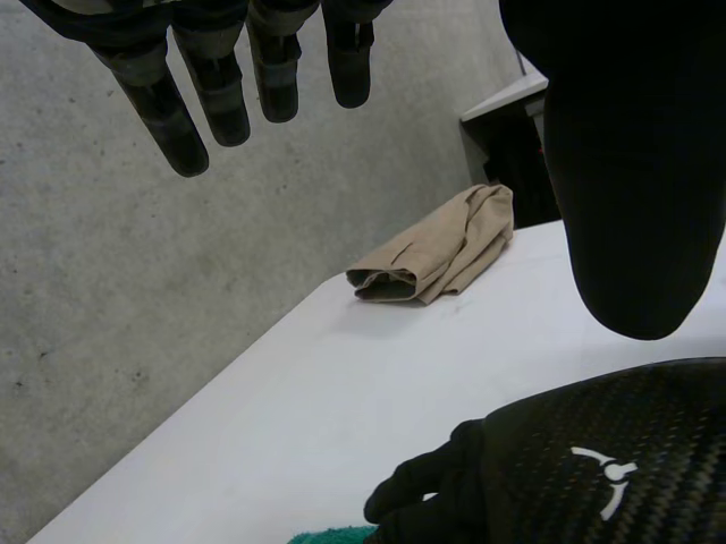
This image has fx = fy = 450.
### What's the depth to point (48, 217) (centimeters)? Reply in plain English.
I'd say 56.2 cm.

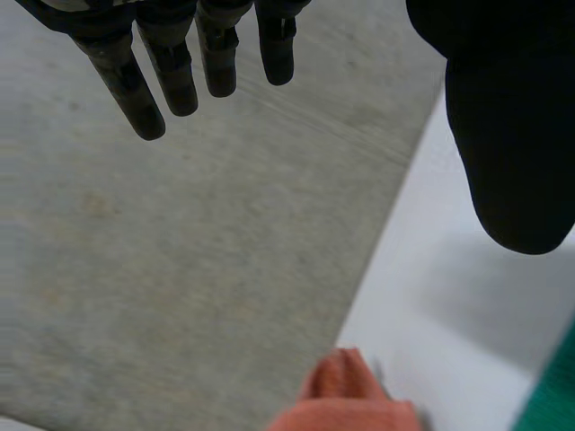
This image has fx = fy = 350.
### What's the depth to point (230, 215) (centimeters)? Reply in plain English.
I'd say 52.4 cm.

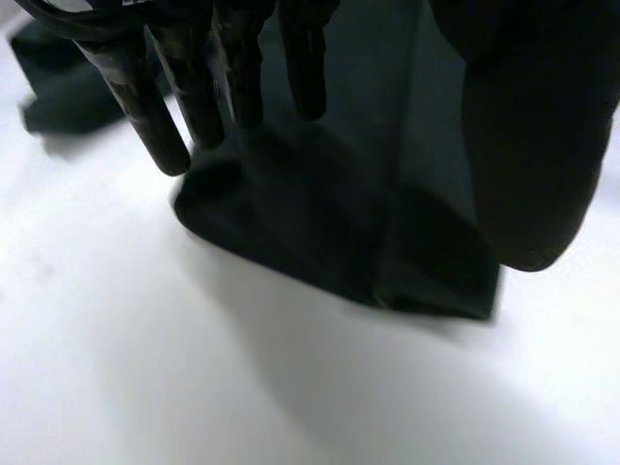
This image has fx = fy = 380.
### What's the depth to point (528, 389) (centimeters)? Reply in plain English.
I'd say 17.4 cm.

